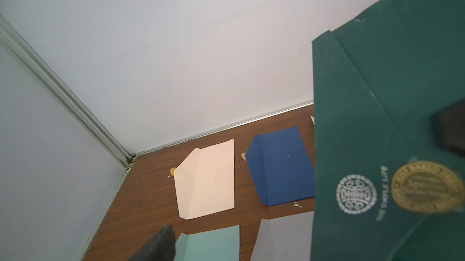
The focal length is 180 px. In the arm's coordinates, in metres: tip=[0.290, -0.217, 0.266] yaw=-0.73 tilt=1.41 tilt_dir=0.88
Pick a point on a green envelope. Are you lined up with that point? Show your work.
Green envelope: at (426, 48)
Spot straight below the gripper: below the picture
Error right in the picture ≈ 0.102 m
Error up in the picture ≈ 0.051 m
Picture right, in the arm's axes = (cos(yaw), sin(yaw)) = (cos(-0.73), sin(-0.73)) = (0.745, -0.667)
Picture up, in the arm's axes = (-sin(yaw), cos(yaw)) = (0.667, 0.745)
Move = error right · picture right + error up · picture up = 0.102 · (0.745, -0.667) + 0.051 · (0.667, 0.745) = (0.110, -0.030) m
New position = tip + move = (0.290, -0.217) + (0.110, -0.030) = (0.400, -0.247) m
Length of the move = √(0.110² + (-0.030)²) = 0.114 m
Lined up (within 0.02 m)? 0.114 ≥ 0.02, so no
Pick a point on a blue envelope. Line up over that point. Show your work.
Blue envelope: at (277, 157)
Spot straight below the gripper: below the picture
Error right in the picture ≈ 0.008 m
Error up in the picture ≈ 0.280 m
Picture right, in the arm's axes = (cos(yaw), sin(yaw)) = (cos(-0.73), sin(-0.73)) = (0.745, -0.667)
Picture up, in the arm's axes = (-sin(yaw), cos(yaw)) = (0.667, 0.745)
Move = error right · picture right + error up · picture up = 0.008 · (0.745, -0.667) + 0.280 · (0.667, 0.745) = (0.193, 0.203) m
New position = tip + move = (0.290, -0.217) + (0.193, 0.203) = (0.483, -0.014) m
Length of the move = √(0.193² + 0.203²) = 0.280 m
Lined up already (within 0.02 m)? 0.280 ≥ 0.02, so no
